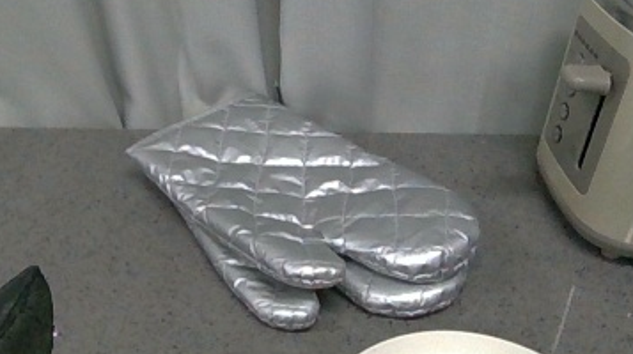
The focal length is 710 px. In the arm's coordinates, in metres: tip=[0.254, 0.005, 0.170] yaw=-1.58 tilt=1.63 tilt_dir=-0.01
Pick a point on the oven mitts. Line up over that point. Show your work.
Oven mitts: at (309, 206)
Where the gripper would land: below the picture
Offset right in the picture ≈ 0.024 m
Offset up in the picture ≈ 0.386 m
Picture right, in the arm's axes = (cos(yaw), sin(yaw)) = (cos(-1.58), sin(-1.58)) = (-0.009, -1.000)
Picture up, in the arm's axes = (-sin(yaw), cos(yaw)) = (1.000, -0.009)
Move = offset right · picture right + offset up · picture up = 0.024 · (-0.009, -1.000) + 0.386 · (1.000, -0.009) = (0.386, -0.027) m
Goal = tip + move = (0.254, 0.005) + (0.386, -0.027) = (0.640, -0.022) m
Length of the move = √(0.386² + (-0.027)²) = 0.387 m
Lined up before moving (within 0.02 m)? 0.387 ≥ 0.02, so no
